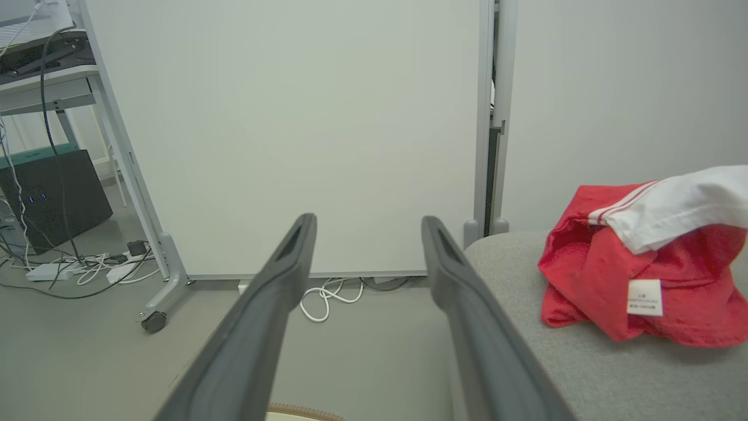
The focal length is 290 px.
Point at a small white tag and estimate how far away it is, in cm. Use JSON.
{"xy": [645, 291], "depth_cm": 22.9}
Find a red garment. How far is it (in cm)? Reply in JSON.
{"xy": [588, 265], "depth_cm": 26.7}
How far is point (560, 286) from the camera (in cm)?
29.3
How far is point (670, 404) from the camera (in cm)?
19.5
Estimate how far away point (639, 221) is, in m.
0.252
